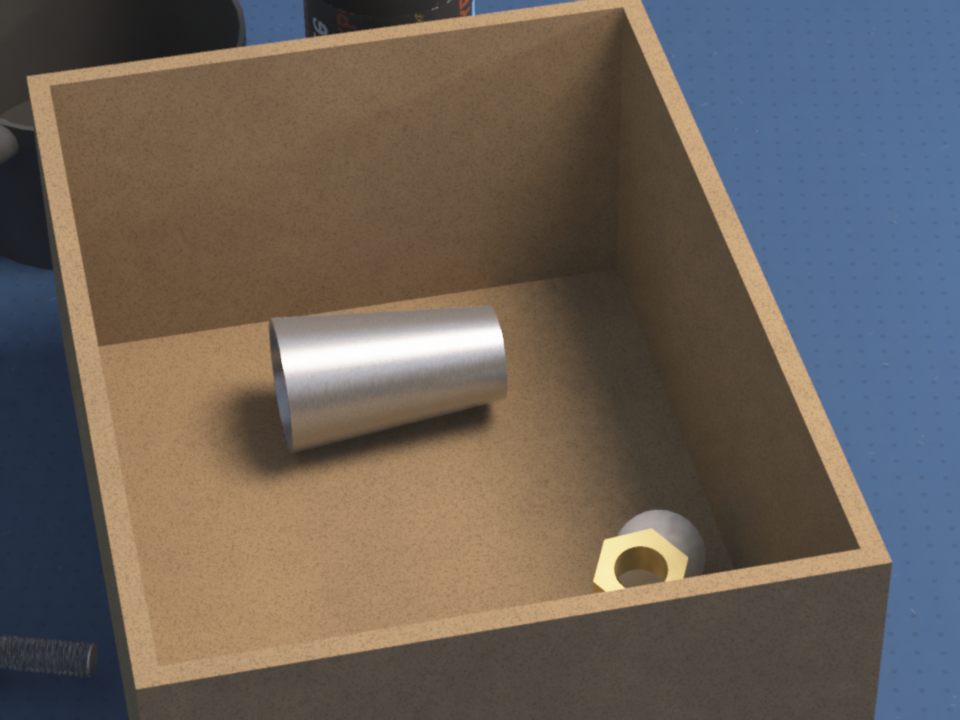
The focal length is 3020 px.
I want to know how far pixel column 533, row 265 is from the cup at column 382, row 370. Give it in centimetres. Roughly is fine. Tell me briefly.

That's roughly 15 cm.

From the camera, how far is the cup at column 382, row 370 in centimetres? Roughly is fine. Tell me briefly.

Depth: 145 cm.

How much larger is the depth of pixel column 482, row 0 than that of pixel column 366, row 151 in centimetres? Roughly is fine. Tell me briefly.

Roughly 28 cm.

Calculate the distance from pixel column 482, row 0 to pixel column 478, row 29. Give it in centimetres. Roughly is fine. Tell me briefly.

It's about 31 cm.

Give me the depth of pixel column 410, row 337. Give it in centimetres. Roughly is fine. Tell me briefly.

It's roughly 146 cm from the lens.

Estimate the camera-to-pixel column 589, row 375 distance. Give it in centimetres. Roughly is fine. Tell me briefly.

Roughly 152 cm from the viewpoint.

